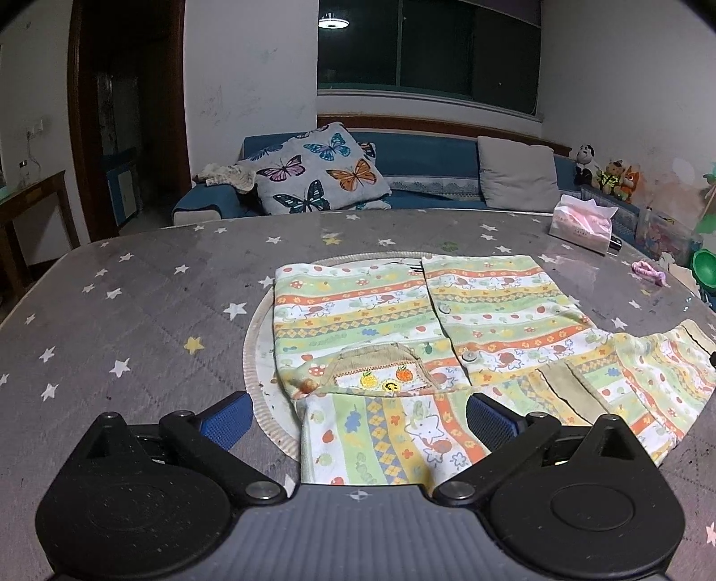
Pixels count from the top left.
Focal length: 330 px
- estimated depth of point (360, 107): 6.7 feet
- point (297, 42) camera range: 4.5 feet
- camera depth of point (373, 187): 5.0 feet
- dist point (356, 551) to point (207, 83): 6.9 feet
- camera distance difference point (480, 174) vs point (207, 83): 1.4 feet
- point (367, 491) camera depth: 0.2 feet
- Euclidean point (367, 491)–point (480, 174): 7.0 feet
